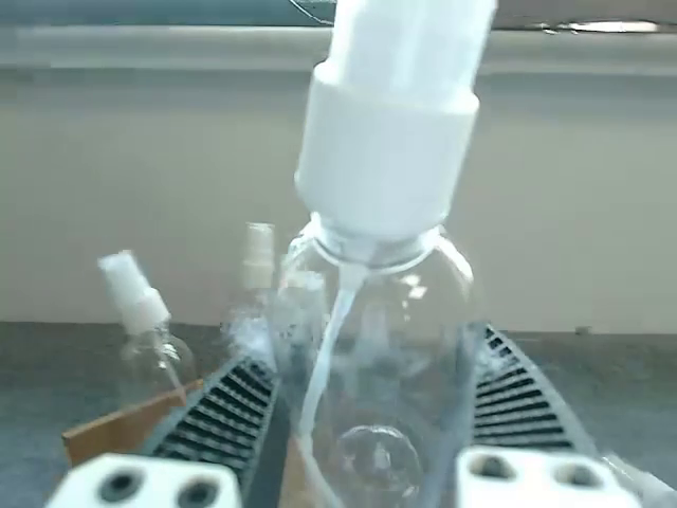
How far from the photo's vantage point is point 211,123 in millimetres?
419

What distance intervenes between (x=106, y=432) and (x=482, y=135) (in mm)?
361

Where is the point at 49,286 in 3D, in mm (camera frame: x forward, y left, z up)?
(471, 284, -33)

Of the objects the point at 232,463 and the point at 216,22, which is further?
the point at 216,22

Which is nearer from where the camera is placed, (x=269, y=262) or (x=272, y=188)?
(x=269, y=262)

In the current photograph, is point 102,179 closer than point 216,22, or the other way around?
point 216,22

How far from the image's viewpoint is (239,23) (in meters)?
0.37

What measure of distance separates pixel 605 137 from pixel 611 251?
10.6 cm

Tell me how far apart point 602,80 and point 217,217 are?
1.164ft

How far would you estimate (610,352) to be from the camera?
1.370 feet

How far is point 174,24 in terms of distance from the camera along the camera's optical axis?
0.37 m

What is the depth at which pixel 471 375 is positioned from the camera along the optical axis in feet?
0.30

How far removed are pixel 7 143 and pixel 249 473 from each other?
1.525ft

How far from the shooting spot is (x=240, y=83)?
0.41 meters

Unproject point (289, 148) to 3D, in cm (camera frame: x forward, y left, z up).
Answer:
(42.4, 4.3, 9.3)

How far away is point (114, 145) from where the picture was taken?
42.6 centimetres

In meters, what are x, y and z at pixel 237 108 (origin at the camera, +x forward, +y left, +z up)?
(0.414, 0.087, 0.125)

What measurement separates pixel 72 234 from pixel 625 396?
0.49 m

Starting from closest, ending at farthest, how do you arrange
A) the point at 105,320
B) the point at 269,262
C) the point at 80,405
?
1. the point at 269,262
2. the point at 80,405
3. the point at 105,320

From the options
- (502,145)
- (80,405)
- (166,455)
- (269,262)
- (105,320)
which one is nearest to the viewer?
(166,455)

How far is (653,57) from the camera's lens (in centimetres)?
38.4

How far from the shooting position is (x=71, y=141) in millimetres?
426

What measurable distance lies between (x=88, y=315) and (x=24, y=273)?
0.07m
